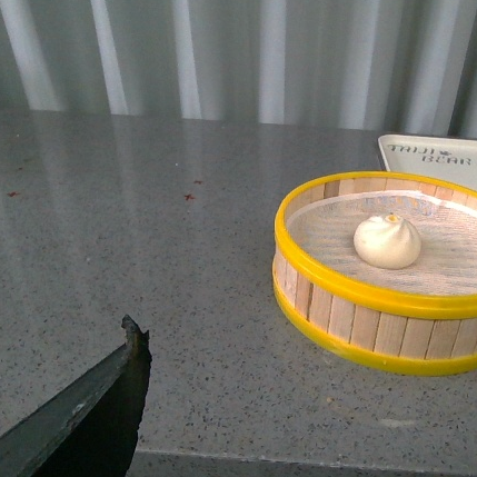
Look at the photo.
How wide is the cream-white bun, for grasping purposes? Roughly 0.055 m
